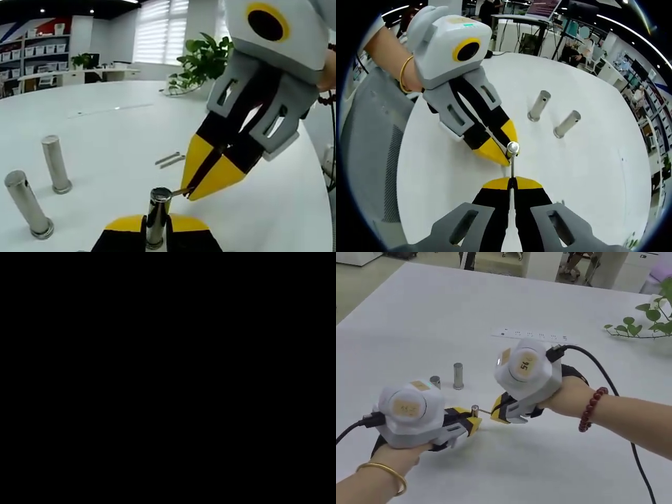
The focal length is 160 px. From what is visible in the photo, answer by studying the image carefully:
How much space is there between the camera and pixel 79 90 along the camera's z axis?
0.69m

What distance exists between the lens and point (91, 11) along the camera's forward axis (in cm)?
377.5

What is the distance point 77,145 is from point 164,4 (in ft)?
13.33

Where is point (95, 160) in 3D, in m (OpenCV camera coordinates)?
(-0.104, 0.049, 0.214)

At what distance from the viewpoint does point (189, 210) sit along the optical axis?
157mm

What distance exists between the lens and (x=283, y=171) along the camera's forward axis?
0.26 meters

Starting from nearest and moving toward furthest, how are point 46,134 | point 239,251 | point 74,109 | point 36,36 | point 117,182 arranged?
point 239,251
point 117,182
point 46,134
point 74,109
point 36,36

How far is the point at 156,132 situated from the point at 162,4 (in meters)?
4.05

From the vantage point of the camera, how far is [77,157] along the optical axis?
213 mm

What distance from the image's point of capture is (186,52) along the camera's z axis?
2.92 metres

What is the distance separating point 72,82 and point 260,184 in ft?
9.70

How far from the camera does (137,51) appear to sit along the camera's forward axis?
4.00 metres

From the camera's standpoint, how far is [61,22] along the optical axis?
348.4 cm

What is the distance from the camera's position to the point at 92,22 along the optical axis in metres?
4.23

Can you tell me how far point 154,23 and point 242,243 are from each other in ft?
13.87

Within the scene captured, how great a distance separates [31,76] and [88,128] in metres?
3.08

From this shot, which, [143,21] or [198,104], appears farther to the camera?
[143,21]

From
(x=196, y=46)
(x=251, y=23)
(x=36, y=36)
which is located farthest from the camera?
(x=36, y=36)

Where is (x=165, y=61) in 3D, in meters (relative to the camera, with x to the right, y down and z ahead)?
(-0.037, -1.425, 3.395)

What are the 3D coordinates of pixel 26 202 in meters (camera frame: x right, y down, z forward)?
(-0.103, 0.053, 0.075)

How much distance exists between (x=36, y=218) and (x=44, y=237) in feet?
0.08

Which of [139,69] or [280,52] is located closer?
[280,52]

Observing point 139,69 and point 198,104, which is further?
point 139,69
